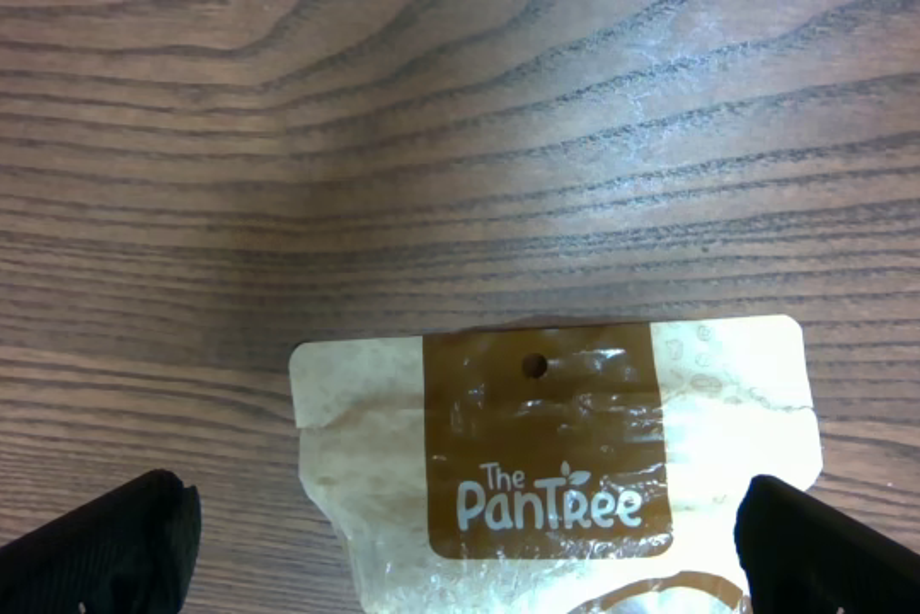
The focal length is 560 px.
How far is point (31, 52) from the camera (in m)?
0.160
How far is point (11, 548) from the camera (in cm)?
6.6
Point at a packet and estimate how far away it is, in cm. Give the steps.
Pixel: (530, 461)
Edge pixels: (303, 487), (820, 460)
Size in pixels = √((820 − 303)² + (487 − 460)²) = 518 px
True size ≈ 16.0 cm
Distance from the camera = focal length × true size ÷ size in pixels = 560 × 16.0 ÷ 518 = 17.3 cm
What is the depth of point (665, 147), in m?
0.153
